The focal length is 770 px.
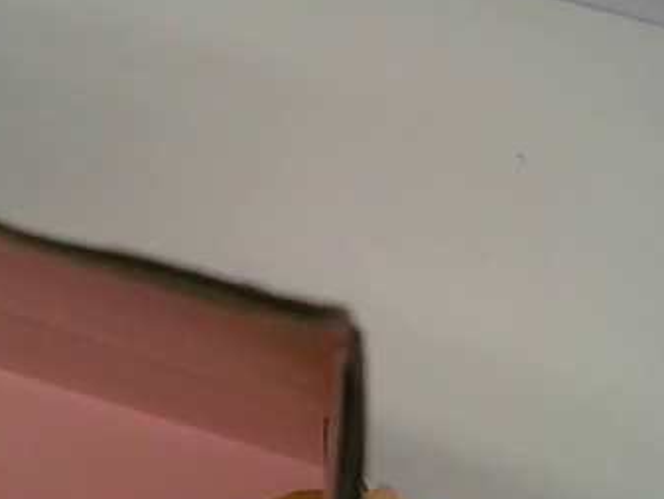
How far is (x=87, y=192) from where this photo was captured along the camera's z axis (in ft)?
0.888

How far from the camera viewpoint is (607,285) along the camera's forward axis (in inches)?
10.38

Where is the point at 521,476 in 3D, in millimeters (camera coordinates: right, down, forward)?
(50, 60, 204)

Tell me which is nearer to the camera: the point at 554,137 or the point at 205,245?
the point at 205,245

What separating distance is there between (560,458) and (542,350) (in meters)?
0.038

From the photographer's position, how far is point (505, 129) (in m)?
0.331

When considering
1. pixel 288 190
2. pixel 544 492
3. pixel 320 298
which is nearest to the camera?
pixel 544 492

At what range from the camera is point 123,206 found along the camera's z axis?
0.267 m

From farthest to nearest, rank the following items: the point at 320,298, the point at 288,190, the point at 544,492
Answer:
the point at 288,190 → the point at 320,298 → the point at 544,492

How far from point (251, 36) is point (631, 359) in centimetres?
23.0

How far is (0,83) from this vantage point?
12.48 inches

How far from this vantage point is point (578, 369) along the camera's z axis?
234 millimetres

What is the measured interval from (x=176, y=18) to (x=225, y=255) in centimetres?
17.2

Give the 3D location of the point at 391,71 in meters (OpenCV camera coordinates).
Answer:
(0.028, -0.083, 0.358)

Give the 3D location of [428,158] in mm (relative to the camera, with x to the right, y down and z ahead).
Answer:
(39, -36, 308)

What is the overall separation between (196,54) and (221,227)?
123 mm

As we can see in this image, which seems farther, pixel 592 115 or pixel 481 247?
pixel 592 115

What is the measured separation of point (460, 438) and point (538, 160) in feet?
0.478

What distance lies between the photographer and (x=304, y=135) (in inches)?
12.26

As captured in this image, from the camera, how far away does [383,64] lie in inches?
14.26

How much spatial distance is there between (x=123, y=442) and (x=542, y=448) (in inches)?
4.54

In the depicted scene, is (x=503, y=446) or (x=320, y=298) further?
(x=320, y=298)

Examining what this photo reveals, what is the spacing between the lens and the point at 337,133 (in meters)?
0.315
